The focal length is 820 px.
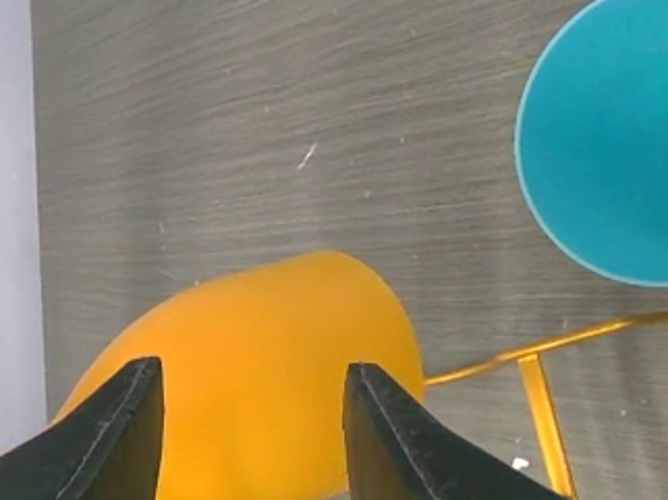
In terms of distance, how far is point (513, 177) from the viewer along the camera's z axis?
1.459 feet

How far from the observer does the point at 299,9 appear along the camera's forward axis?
22.00 inches

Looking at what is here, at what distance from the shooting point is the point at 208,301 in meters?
0.248

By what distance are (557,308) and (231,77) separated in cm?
31.0

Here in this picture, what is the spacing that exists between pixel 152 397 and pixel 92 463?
0.037 meters

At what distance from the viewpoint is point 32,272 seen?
915mm

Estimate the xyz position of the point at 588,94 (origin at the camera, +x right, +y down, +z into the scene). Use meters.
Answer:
(0.077, -0.048, 0.259)

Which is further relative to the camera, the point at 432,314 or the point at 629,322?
the point at 432,314

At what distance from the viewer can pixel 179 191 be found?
0.667 meters

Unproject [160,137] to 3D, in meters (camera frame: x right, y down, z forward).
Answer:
(-0.147, -0.095, 0.683)

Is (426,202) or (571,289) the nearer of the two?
(571,289)

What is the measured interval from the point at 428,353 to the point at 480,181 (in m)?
0.106

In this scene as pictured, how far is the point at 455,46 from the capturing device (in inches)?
18.49

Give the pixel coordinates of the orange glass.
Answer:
(254,418)

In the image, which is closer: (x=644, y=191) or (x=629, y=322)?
(x=644, y=191)

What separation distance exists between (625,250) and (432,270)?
24.1 cm

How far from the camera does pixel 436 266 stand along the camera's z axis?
0.482 metres

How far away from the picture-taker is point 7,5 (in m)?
0.897
